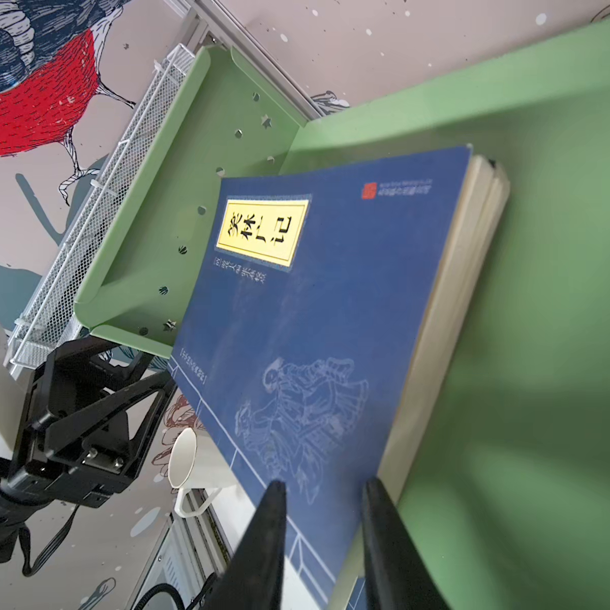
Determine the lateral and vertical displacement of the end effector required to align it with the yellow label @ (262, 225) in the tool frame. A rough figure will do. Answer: left 3 centimetres, up 4 centimetres
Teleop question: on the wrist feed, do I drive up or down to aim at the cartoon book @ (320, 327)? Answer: up
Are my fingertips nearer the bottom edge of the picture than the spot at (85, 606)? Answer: no
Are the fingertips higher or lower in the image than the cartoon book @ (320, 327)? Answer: lower
